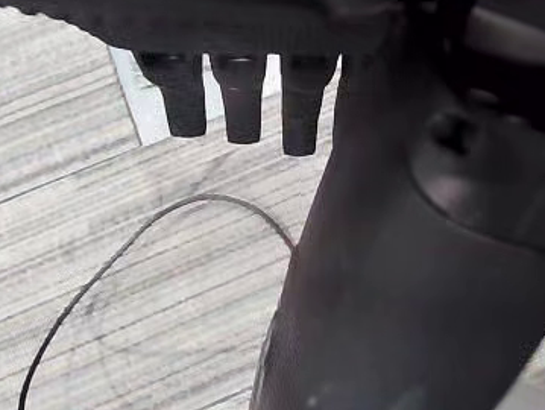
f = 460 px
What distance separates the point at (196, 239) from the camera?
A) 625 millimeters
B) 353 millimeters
A

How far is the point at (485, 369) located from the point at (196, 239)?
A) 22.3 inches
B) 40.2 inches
A

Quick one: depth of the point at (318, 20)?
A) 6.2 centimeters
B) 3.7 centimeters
A

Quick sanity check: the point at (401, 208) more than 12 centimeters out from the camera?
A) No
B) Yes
A

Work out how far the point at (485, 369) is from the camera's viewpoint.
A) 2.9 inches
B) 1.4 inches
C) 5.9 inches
A

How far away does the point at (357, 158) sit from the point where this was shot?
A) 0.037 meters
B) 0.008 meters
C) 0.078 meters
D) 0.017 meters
C

